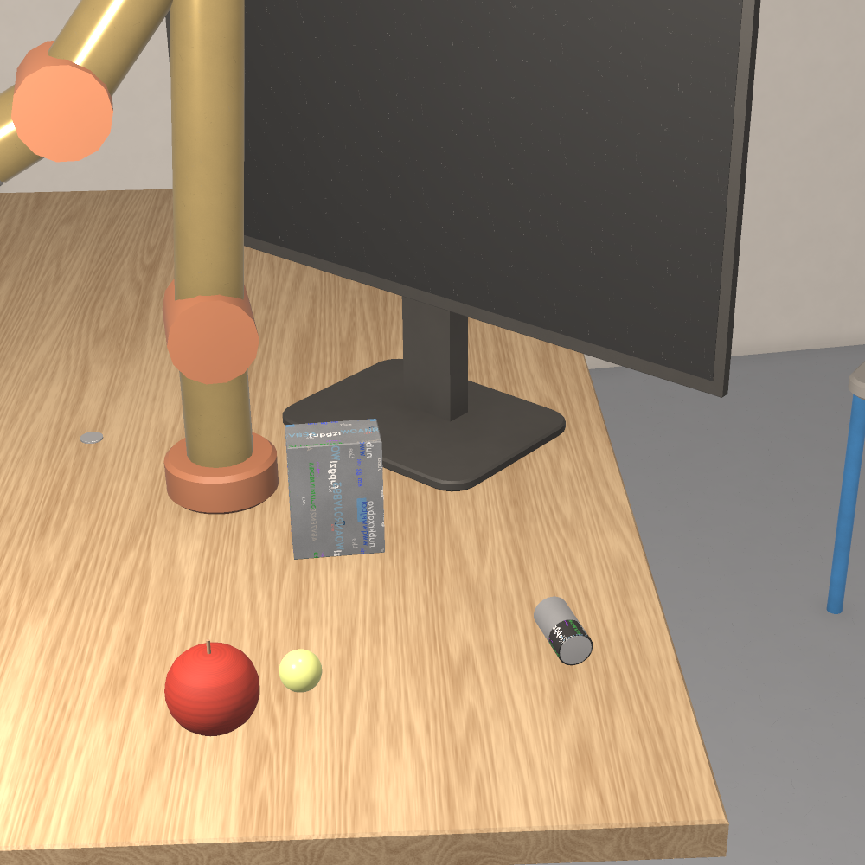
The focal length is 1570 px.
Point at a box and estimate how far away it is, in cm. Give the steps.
Location: (336, 488)
Edge pixels: (332, 422), (340, 556)
Size in pixels = √((340 − 332)² + (556 − 422)²) = 134 px
Actual size ≈ 10.6 cm
Depth = focal length × actual size / size in pixels = 1570 × 10.6 / 134 = 124.2 cm
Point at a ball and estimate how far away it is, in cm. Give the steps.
Location: (300, 670)
Edge pixels: (300, 649), (300, 692)
Size in pixels = 692 − 649 = 43 px
Actual size ≈ 2.9 cm
Depth = focal length × actual size / size in pixels = 1570 × 2.9 / 43 = 105.9 cm
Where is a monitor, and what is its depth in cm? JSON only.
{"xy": [503, 194], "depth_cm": 126.1}
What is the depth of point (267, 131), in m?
1.416
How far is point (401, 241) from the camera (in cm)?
135.5
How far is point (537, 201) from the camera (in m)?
1.240
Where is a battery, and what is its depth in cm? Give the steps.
Location: (563, 631)
Edge pixels: (542, 600), (583, 661)
Size in pixels = √((583 − 542)² + (661 − 600)²) = 73 px
Actual size ≈ 5.5 cm
Depth = focal length × actual size / size in pixels = 1570 × 5.5 / 73 = 118.3 cm
